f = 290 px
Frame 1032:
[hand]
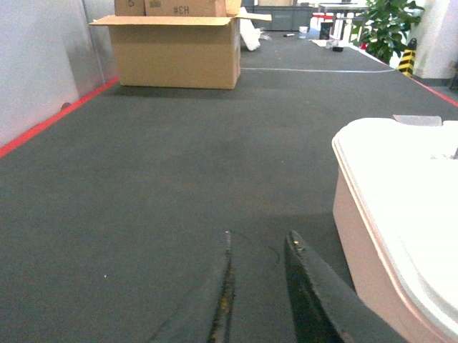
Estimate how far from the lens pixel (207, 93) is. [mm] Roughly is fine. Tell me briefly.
The distance from the camera to pixel (207, 93) is 1069 millimeters.
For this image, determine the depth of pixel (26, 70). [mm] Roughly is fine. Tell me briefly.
The range from the camera to pixel (26, 70) is 799 millimeters.
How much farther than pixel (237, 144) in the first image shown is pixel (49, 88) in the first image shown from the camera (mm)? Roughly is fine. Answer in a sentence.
Compared with pixel (237, 144) in the first image shown, pixel (49, 88) in the first image shown is farther from the lens by 166 millimeters.
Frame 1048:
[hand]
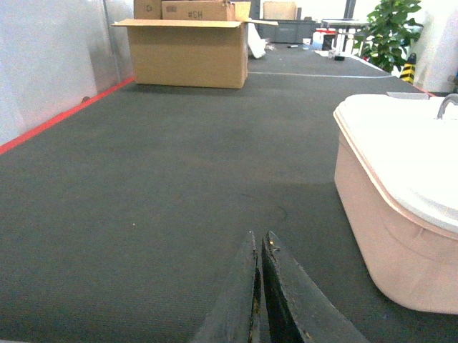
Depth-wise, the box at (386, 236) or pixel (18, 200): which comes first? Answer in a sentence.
The nearer to the camera, of the box at (386, 236) and pixel (18, 200), is the box at (386, 236).
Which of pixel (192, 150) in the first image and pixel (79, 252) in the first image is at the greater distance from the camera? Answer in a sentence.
Of pixel (192, 150) in the first image and pixel (79, 252) in the first image, the one farther from the camera is pixel (192, 150) in the first image.
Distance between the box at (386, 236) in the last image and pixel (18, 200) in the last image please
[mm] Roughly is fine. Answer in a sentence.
Taking depth into account, the box at (386, 236) in the last image and pixel (18, 200) in the last image are 564 millimeters apart.
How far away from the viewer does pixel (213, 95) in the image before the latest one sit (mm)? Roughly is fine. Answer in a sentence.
In camera coordinates, pixel (213, 95) in the image before the latest one has a depth of 1061 millimeters.
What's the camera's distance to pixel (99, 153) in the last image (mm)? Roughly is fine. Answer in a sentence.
The camera sees pixel (99, 153) in the last image at a depth of 662 millimeters.
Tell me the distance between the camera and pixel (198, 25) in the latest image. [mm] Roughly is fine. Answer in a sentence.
Judging by eye, pixel (198, 25) in the latest image is 1001 millimeters from the camera.
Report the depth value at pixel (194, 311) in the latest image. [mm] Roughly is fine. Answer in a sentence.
Relative to the camera, pixel (194, 311) in the latest image sits at a depth of 326 millimeters.
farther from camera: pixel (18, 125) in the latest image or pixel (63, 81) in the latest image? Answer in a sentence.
Between pixel (18, 125) in the latest image and pixel (63, 81) in the latest image, the object deeper in the scene is pixel (63, 81) in the latest image.
